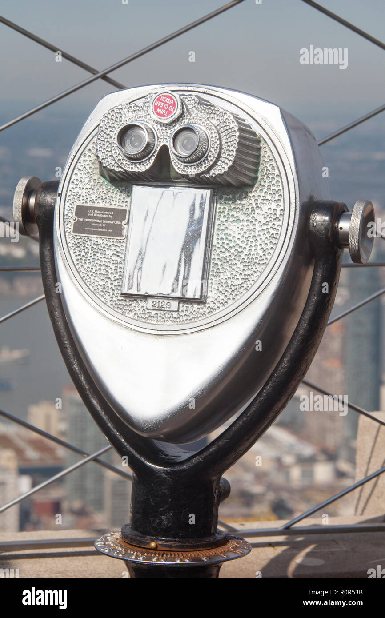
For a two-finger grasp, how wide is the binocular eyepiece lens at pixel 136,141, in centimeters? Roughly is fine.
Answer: Around 6 cm across.
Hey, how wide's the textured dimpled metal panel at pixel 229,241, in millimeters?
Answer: Around 346 mm, I'd say.
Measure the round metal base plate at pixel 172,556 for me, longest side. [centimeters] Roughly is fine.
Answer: I'd say 25 cm.
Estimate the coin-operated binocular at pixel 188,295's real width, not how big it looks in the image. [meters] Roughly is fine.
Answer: It measures about 0.48 m.
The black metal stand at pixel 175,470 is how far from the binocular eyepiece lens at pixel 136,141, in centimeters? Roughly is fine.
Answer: I'd say 56 cm.
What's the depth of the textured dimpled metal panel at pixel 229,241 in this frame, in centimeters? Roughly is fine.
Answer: 210 cm from the camera.
